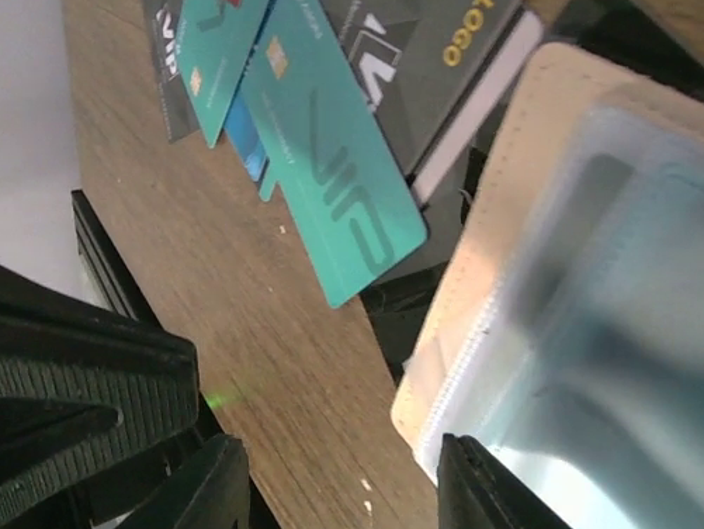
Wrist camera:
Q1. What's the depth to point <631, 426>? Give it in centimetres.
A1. 8.6 cm

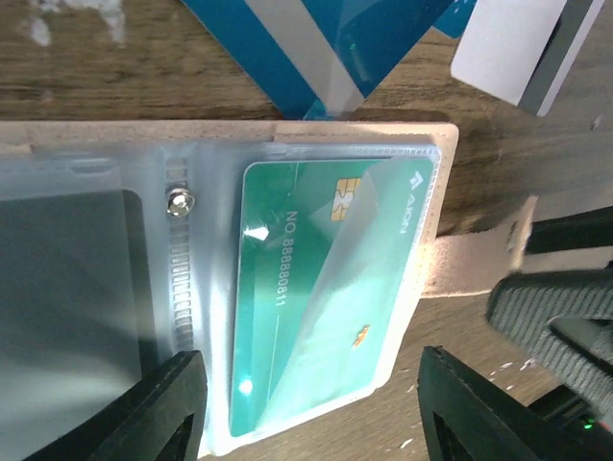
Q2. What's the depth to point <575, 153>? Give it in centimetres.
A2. 15.1 cm

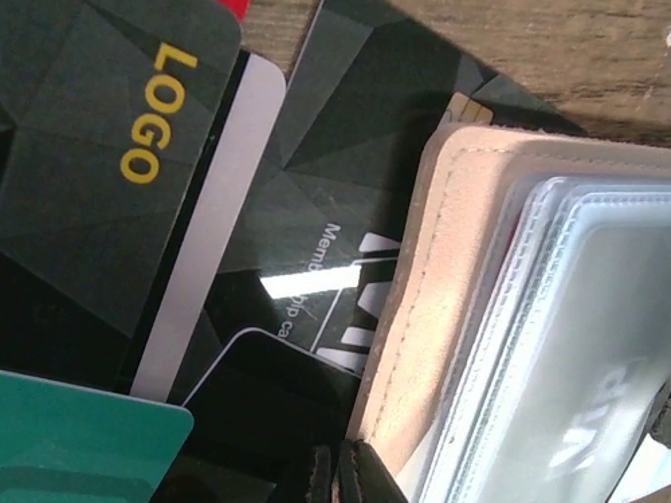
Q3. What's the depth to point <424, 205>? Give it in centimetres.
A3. 7.5 cm

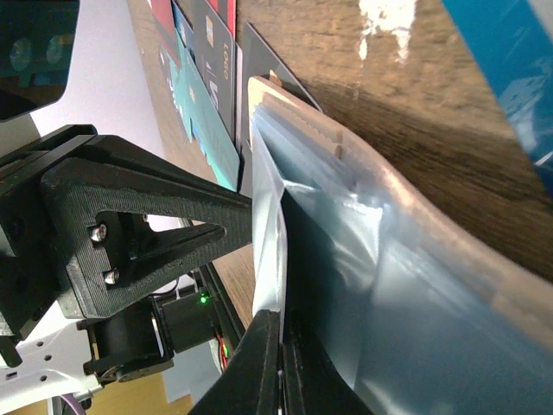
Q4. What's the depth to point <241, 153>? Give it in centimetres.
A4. 15.9 cm

